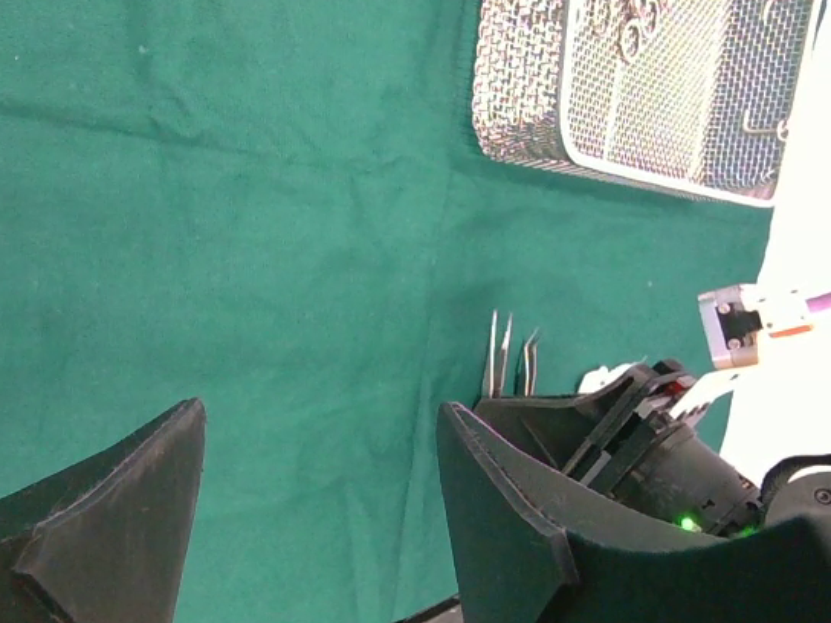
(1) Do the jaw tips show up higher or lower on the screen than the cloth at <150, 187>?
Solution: The jaw tips are lower in the shot.
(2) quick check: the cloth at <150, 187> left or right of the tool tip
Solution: Easy: left.
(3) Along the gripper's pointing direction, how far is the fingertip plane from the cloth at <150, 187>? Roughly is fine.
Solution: Around 0.13 meters forward.
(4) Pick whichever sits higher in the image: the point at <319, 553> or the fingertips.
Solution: In the image, the fingertips appear higher than the point at <319, 553>.
